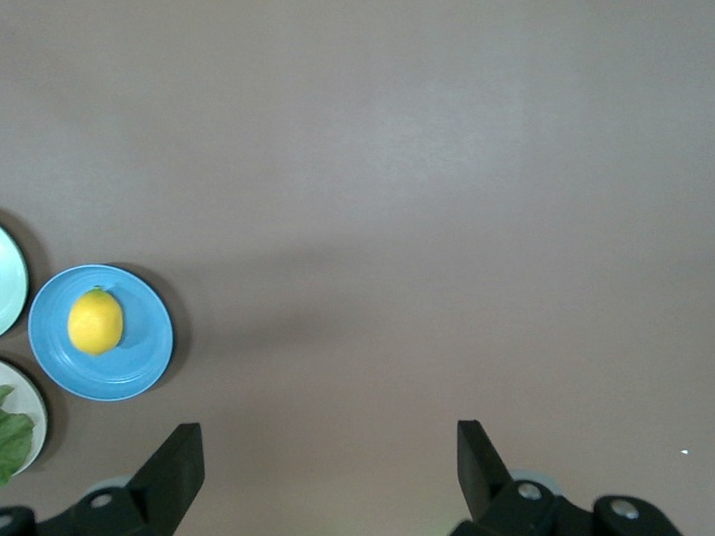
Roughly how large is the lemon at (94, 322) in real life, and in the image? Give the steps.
Physical span ≈ 7.8 cm
Edges: (81, 296), (108, 350)
Span in the image = √((108 − 81)² + (350 − 296)²) = 60 px
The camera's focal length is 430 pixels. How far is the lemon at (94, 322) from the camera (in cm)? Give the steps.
Depth = focal length × physical span ÷ span in the image = 430 × 7.8 ÷ 60 = 55.9 cm
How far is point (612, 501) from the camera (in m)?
0.10
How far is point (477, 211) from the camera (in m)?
0.59
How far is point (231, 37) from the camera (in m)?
0.55
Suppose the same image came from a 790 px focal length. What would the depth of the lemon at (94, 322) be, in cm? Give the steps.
Depth = focal length × physical span ÷ span in the image = 790 × 7.8 ÷ 60 = 102.7 cm
